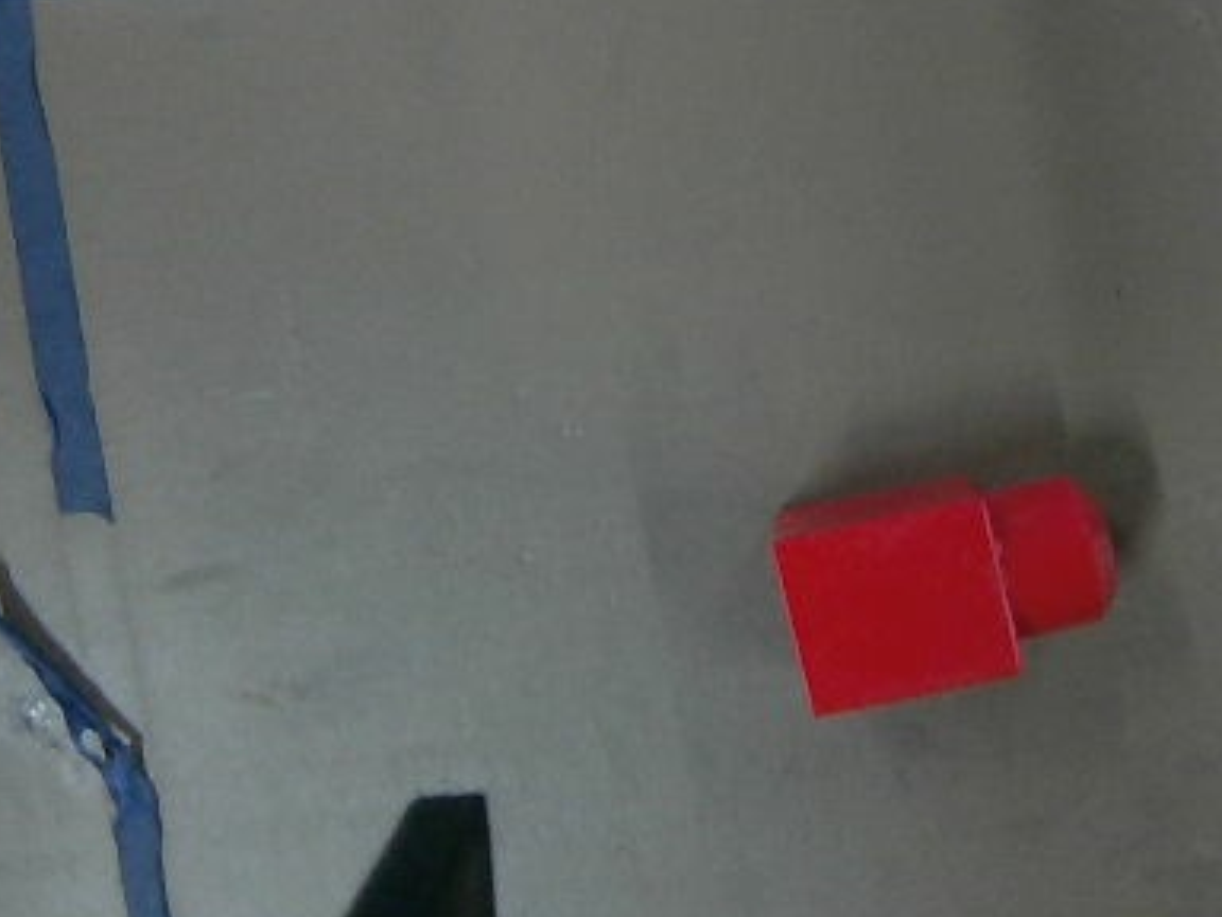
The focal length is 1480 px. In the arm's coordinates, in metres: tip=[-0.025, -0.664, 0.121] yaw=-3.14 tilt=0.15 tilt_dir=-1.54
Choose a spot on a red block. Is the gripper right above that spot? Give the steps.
Red block: pixel (918, 590)
Spot straight below the gripper: (901, 664)
Gap right in the picture ≈ 0.003 m
Gap up in the picture ≈ 0.013 m
Picture right, in the arm's axes = (cos(yaw), sin(yaw)) = (cos(-3.14), sin(-3.14)) = (-1.000, -0.002)
Picture up, in the arm's axes = (-sin(yaw), cos(yaw)) = (0.002, -1.000)
Move = gap right × picture right + gap up × picture up = 0.003 × (-1.000, -0.002) + 0.013 × (0.002, -1.000) = (-0.003, -0.013) m
Goal = tip + move = (-0.025, -0.664) + (-0.003, -0.013) = (-0.028, -0.677) m
Distance to move = √((-0.003)² + (-0.013)²) = 0.013 m
Lined up (within 0.02 m)? 0.013 < 0.02, so yes
